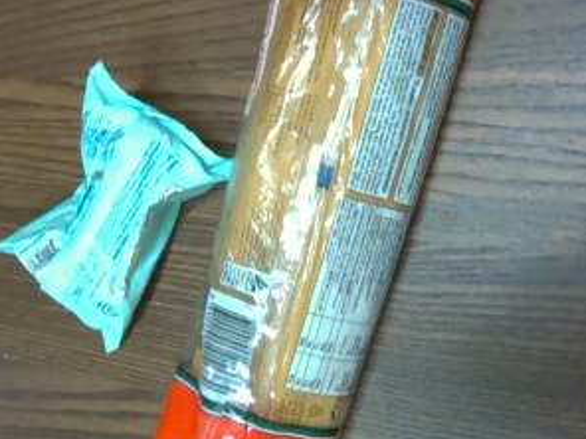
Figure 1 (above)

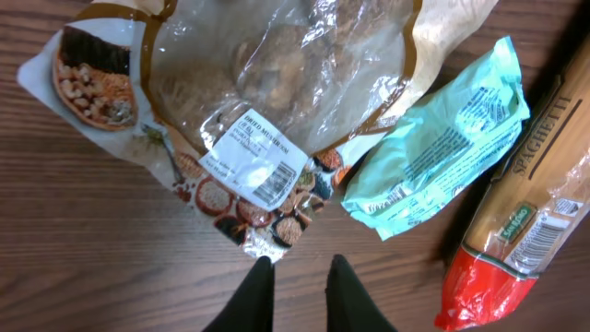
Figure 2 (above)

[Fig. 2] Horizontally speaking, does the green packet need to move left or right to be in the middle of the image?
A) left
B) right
A) left
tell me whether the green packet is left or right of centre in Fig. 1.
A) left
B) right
A) left
